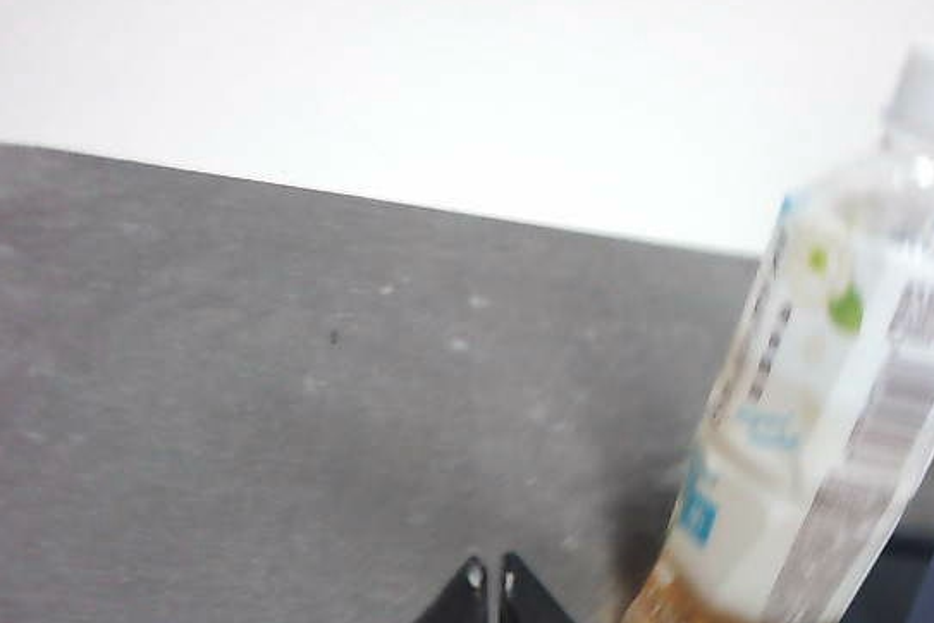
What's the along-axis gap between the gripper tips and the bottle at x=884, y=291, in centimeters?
9 cm in the pointing direction.
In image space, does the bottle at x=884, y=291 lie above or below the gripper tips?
In the frame, the bottle at x=884, y=291 is above the gripper tips.
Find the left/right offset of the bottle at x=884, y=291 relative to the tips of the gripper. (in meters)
Estimate: 0.10 m right.
